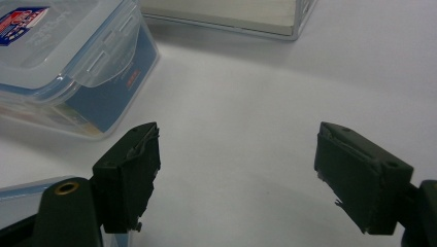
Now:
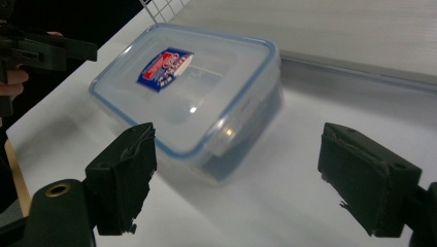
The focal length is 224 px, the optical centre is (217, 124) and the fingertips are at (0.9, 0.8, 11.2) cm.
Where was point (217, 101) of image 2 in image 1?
[77, 38]
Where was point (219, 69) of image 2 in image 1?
[78, 13]
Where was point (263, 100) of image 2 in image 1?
[128, 36]
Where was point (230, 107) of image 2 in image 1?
[91, 40]
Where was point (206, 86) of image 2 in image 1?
[65, 30]
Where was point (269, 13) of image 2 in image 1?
out of view
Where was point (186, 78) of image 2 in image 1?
[41, 27]
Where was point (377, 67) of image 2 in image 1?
[238, 21]
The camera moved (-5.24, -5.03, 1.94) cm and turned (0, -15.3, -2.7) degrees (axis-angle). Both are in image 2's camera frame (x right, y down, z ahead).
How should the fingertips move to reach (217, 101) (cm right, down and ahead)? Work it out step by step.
Match in image 1: (77, 38)
Lens distortion: small
Without the rotation = (77, 38) rotated by (0, 15.3, 2.7) degrees = (153, 43)
Shift in x = 153 - 217 = -64 px
Pixels from centre = 153 - 217 = -64 px
Depth = (focal length * move right - pixels from centre * move ahead) / shift = (224 * (-5.24) - (-64) * 1.94) / (-64) = (-1173.76 - (-124.16)) / (-64) = -1049.6 / (-64) = 16.4 cm
Right of the camera = (x - centre x) * depth / focal length = (217 - 217) * 16.4 / 224 = 0.0 cm
Down from the camera = (y - centre y) * depth / focal length = (101 - 124) * 16.4 / 224 = -1.7 cm
From the fingertips = (right, down, depth) - fingertips = (0.0, -1.7, 16.4) - (0.9, 0.8, 11.2) = (-0.9, -2.5, 5.2) cm
Between the fingers? no
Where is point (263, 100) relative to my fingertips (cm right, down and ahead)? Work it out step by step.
Match in image 1: (128, 36)
Lens distortion: small
Without the rotation = (128, 36) rotated by (0, 15.3, 2.7) degrees = (196, 39)
Shift in x = 196 - 263 = -67 px
Pixels from centre = 196 - 217 = -21 px
Depth = (focal length * move right - pixels from centre * move ahead) / shift = (224 * (-5.24) - (-21) * 1.94) / (-67) = (-1173.76 - (-40.74)) / (-67) = -1133.02 / (-67) = 16.9 cm
Right of the camera = (x - centre x) * depth / focal length = (263 - 217) * 16.9 / 224 = 3.5 cm
Down from the camera = (y - centre y) * depth / focal length = (100 - 124) * 16.9 / 224 = -1.8 cm
From the fingertips = (right, down, depth) - fingertips = (3.5, -1.8, 16.9) - (0.9, 0.8, 11.2) = (2.6, -2.6, 5.7) cm
Between the fingers? no
